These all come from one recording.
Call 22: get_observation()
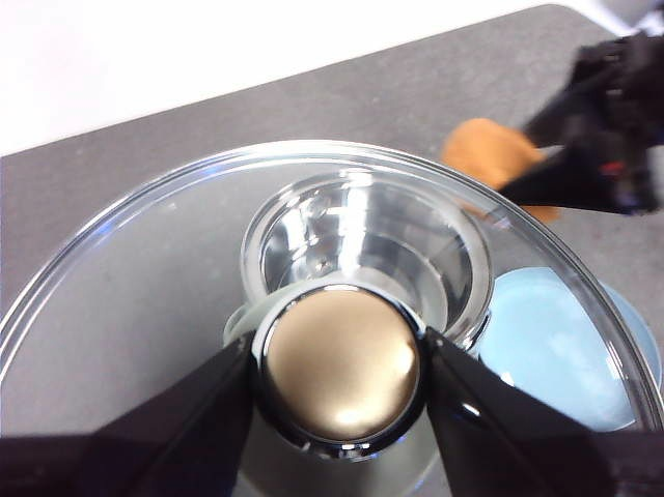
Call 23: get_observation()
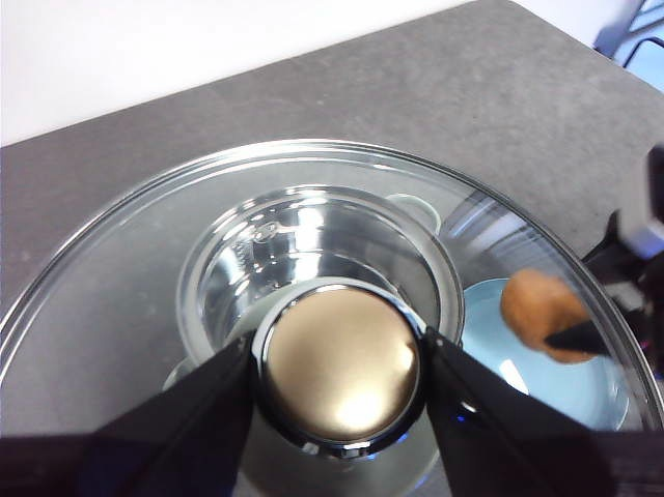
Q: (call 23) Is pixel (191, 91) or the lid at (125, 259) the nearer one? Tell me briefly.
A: Closer: the lid at (125, 259)
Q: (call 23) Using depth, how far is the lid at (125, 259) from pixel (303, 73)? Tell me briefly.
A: About 0.440 m.
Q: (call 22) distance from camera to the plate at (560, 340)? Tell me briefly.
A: 0.541 m.
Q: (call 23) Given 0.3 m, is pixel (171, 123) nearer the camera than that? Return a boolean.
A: false
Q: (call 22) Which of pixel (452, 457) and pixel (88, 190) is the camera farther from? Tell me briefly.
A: Looks like pixel (88, 190).
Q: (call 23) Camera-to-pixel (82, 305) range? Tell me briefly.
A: 0.529 m or so.
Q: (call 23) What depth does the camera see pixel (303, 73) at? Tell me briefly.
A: The camera is 0.803 m from pixel (303, 73).
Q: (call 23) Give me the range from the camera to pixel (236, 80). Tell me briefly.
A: Roughly 0.776 m.
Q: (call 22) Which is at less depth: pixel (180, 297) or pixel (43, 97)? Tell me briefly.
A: Pixel (180, 297) is closest.
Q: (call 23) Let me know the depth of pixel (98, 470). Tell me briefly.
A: It's roughly 0.061 m from the lens.
